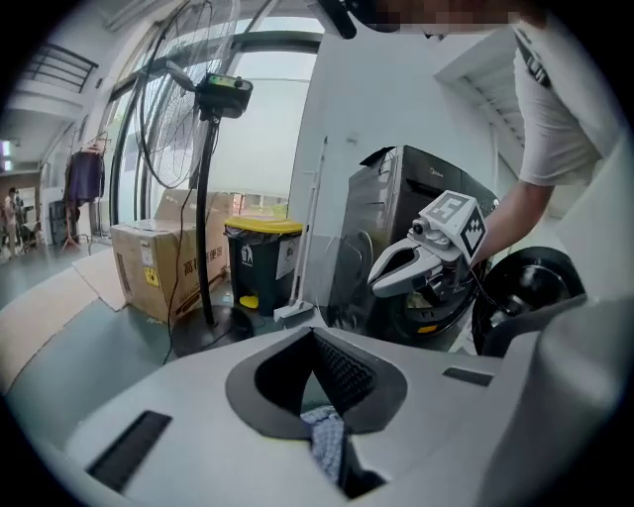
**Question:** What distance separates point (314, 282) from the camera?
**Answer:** 92.6 centimeters

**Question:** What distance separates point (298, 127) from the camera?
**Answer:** 109.4 centimeters

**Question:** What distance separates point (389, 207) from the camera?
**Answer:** 36.1 centimeters

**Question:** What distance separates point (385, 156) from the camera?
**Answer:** 37.9 centimeters

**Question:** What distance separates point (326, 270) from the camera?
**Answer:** 90.8 centimeters

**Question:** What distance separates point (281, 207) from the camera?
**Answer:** 124.9 centimeters

